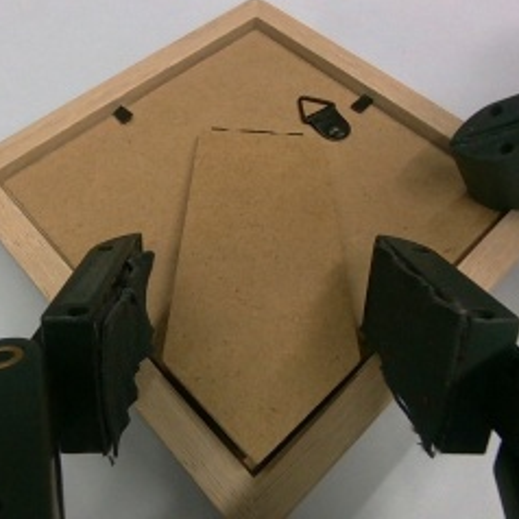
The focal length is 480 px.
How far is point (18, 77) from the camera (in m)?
0.194
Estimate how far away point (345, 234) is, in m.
0.120
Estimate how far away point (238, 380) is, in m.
0.096
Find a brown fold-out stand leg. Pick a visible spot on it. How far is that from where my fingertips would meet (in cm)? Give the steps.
Where the fingertips would meet: at (254, 289), depth: about 11.4 cm
Brown fold-out stand leg: at (260, 352), depth: about 9.9 cm
Forward = object depth - fingertip depth = 9.9 - 11.4 = -1.5 cm
Right of the fingertips: about 0.0 cm
Down from the fingertips: about 1.2 cm
Total distance = sqrt(forward^2 + right^2 + down^2) = sqrt((-1.5)^2 + 0.0^2 + 1.2^2) = 1.9 cm
